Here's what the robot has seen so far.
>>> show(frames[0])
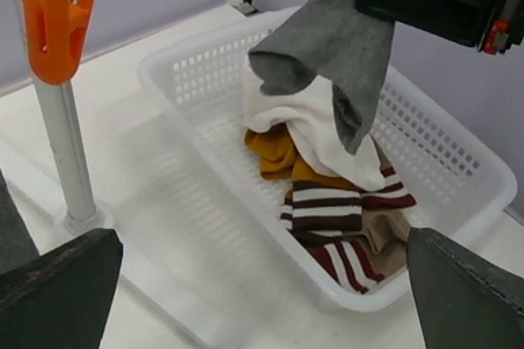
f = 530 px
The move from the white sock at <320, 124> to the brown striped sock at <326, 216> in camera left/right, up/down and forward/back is 0.2 in to the right, 3.9 in down and 0.6 in back.
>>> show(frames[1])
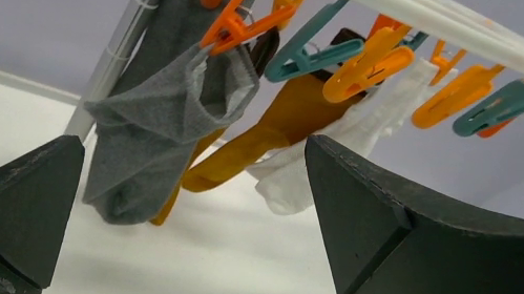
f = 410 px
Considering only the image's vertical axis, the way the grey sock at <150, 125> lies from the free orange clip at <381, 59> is down.
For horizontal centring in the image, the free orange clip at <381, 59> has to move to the left.
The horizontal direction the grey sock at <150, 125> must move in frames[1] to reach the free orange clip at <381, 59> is right.
